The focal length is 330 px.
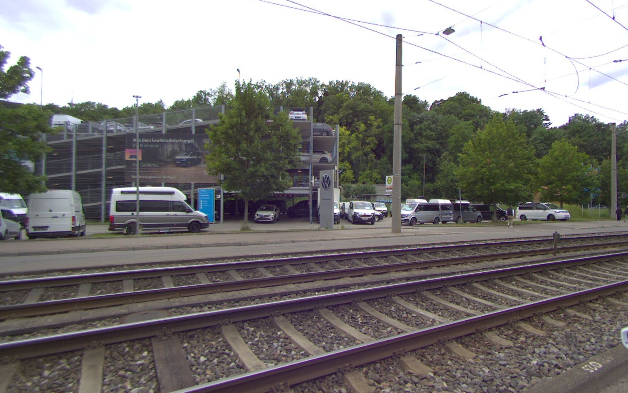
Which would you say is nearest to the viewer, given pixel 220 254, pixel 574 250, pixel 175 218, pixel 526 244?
pixel 220 254

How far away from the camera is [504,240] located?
40.1 feet

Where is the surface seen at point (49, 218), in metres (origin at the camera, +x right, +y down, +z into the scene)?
(-12.80, 1.04, 16.12)

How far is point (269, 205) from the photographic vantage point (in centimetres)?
3106

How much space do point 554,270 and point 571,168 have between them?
3658cm

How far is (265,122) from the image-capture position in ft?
62.5

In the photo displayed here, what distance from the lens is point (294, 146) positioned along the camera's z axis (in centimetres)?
1946

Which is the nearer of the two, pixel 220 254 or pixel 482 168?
pixel 220 254

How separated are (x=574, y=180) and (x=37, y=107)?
145 feet

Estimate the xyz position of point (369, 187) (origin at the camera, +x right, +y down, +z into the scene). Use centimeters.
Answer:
(1032, -172, 6216)

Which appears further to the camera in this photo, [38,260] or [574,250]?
[574,250]

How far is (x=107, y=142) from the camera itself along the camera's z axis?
31.1m

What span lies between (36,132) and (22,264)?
10.1 m

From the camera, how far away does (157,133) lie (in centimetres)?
2835

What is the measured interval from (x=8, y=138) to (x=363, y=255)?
1661cm

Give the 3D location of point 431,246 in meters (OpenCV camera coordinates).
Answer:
(3.66, 1.49, 10.35)

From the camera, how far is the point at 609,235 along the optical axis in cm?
1537

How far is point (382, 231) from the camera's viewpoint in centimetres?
1788

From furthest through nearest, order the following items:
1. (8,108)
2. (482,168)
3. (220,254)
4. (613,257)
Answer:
(482,168) → (8,108) → (613,257) → (220,254)

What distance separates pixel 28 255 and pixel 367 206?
2364cm

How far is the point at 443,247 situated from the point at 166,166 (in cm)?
2464

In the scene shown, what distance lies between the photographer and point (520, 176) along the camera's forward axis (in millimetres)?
29509

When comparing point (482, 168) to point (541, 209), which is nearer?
point (482, 168)
